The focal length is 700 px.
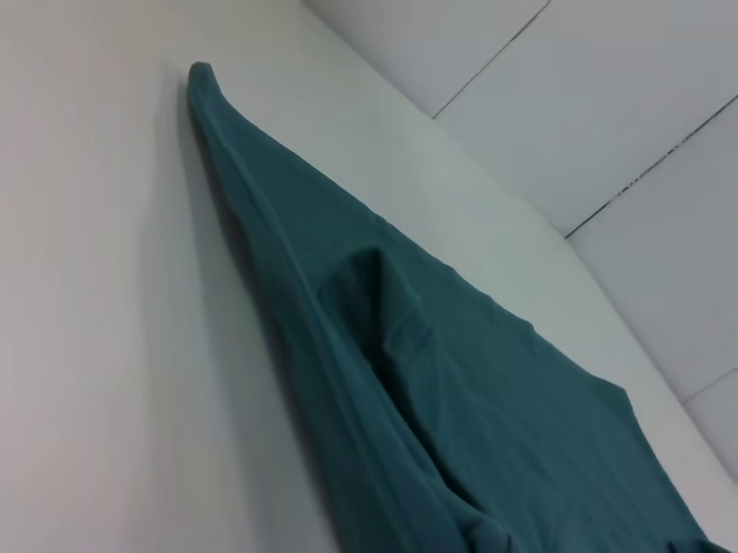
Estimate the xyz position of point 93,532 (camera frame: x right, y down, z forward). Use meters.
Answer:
(-0.073, 0.069, 0.195)

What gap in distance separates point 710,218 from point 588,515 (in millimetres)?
840

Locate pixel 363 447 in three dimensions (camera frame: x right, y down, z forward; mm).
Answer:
(1, 70, 296)

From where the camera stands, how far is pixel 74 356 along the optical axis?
0.23 meters

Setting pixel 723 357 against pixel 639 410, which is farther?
pixel 723 357

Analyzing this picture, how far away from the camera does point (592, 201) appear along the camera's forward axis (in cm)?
128.6

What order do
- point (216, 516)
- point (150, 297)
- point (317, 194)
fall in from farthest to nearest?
point (317, 194) > point (150, 297) > point (216, 516)

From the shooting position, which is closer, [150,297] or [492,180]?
[150,297]

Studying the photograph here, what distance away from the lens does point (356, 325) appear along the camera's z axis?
1.283 feet

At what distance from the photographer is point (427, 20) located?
996 millimetres

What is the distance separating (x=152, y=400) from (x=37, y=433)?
4.6 centimetres

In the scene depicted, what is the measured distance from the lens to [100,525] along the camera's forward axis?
198 mm

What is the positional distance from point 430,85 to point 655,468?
0.64 metres

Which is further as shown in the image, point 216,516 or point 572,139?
point 572,139

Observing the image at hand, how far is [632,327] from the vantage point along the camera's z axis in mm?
1155

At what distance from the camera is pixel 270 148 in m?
0.47

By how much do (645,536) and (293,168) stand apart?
1.188 ft

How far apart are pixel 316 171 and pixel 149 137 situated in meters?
0.17

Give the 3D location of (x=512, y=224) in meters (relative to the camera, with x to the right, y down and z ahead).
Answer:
(0.217, -0.083, 1.010)

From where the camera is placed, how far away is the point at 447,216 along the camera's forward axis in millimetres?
748

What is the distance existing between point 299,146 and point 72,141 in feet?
0.79

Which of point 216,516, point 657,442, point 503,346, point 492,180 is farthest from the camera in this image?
point 492,180

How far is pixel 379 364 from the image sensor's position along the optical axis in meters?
0.38
